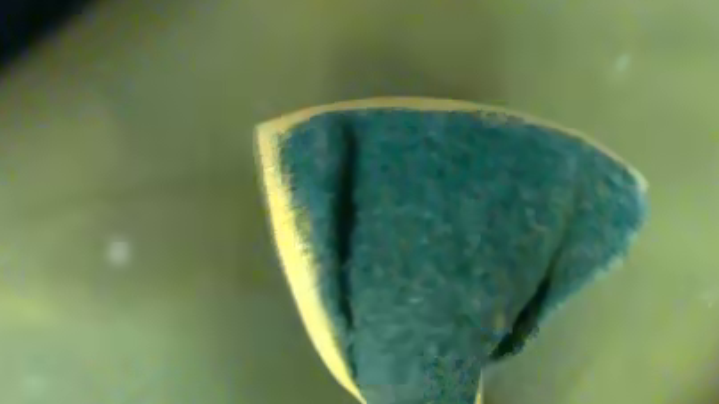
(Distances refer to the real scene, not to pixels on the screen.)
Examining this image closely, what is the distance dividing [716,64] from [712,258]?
0.04 m

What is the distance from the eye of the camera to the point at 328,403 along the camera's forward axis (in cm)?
11.7

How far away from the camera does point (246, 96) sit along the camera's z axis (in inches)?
4.51

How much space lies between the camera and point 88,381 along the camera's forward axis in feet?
0.37

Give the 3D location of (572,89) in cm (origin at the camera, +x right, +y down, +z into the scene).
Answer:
(4.6, -2.4, 12.0)

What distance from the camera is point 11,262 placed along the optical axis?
0.11 meters

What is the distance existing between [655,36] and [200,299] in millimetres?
111

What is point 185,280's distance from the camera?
0.11m

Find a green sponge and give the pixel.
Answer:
(452, 257)

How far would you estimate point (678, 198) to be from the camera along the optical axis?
12.3 cm

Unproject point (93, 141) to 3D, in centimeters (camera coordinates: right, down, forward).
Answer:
(-4.8, -1.1, 11.2)

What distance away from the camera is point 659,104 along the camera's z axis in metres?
0.12

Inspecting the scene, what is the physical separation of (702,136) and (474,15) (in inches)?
2.31

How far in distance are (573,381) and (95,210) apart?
0.10 meters

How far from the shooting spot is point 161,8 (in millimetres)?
113
